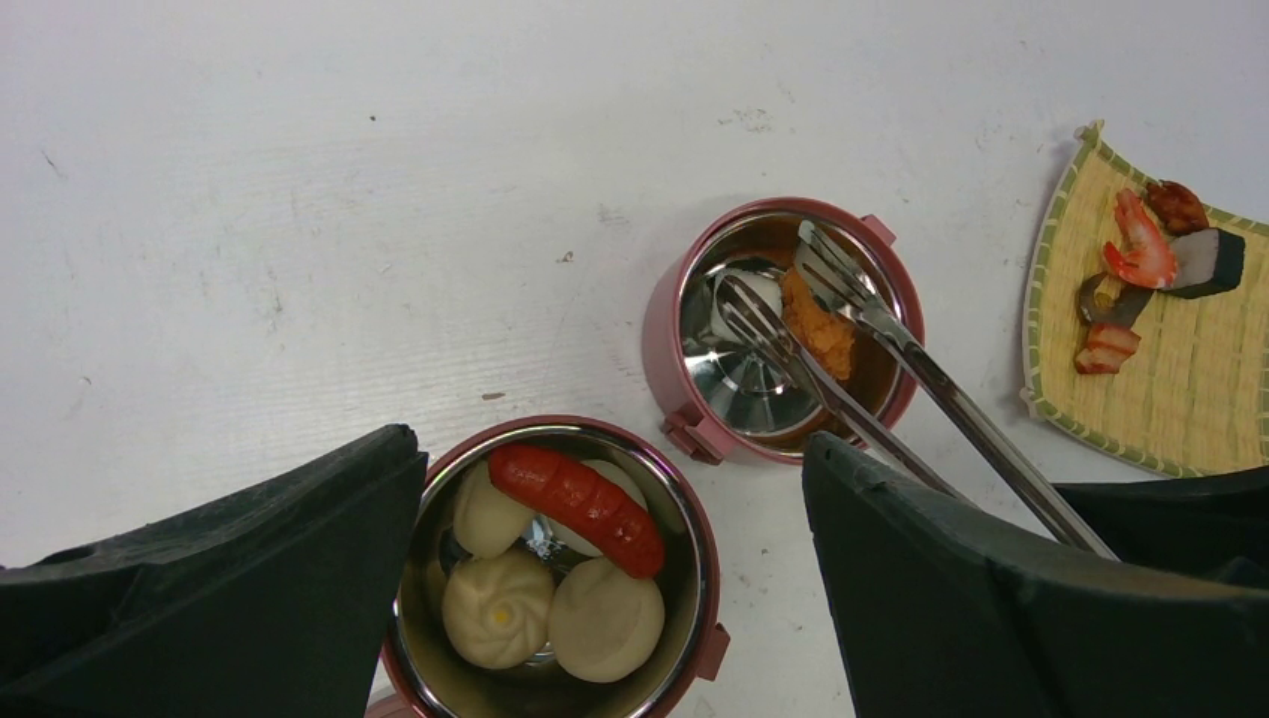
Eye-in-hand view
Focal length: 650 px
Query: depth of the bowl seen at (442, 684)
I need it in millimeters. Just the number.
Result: 278
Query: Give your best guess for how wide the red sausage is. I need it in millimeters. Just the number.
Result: 27
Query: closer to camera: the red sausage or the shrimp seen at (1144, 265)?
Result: red sausage
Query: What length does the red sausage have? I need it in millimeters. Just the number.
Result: 92
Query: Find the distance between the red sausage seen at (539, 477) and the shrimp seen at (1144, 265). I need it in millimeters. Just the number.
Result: 448
